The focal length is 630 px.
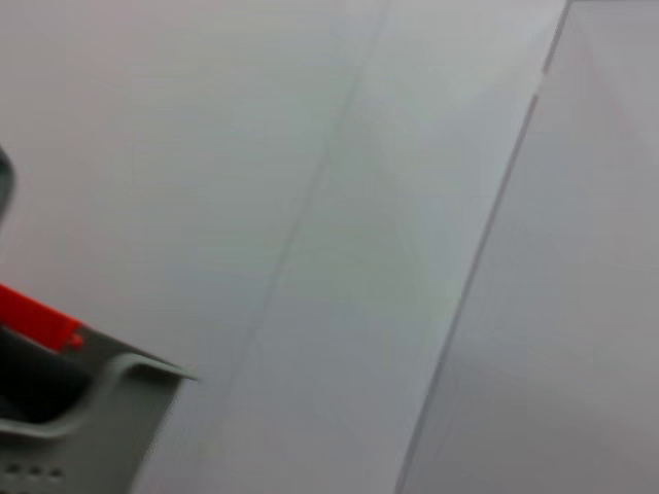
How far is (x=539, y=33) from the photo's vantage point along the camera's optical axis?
1.05 meters

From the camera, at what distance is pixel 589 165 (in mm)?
974

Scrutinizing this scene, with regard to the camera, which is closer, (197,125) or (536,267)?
(197,125)

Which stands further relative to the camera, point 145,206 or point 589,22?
point 589,22

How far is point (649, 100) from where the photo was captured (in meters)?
0.98

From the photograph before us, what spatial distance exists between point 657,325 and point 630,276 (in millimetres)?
77

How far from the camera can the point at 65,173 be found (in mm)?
487

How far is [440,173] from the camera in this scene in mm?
889

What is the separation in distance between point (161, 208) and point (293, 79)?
8.06 inches

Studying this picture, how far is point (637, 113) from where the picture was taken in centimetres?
97.7

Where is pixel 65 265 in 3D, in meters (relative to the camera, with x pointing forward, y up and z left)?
(0.500, -0.012, 0.204)

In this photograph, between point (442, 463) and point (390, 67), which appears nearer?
point (390, 67)

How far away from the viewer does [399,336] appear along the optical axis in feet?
2.89

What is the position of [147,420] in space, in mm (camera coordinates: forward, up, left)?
(307, -83, 85)

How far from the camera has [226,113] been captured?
594mm

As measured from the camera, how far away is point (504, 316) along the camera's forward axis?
0.94 m

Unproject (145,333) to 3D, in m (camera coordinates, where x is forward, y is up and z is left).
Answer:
(0.569, -0.076, 0.160)

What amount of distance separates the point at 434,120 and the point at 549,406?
1.385 feet

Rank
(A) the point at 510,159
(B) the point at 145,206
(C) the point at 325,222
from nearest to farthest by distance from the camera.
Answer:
(B) the point at 145,206, (C) the point at 325,222, (A) the point at 510,159

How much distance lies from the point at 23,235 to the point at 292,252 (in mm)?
295

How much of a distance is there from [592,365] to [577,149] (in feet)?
1.12

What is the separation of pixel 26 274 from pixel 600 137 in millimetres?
852

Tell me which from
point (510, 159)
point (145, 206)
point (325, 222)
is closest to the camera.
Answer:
point (145, 206)
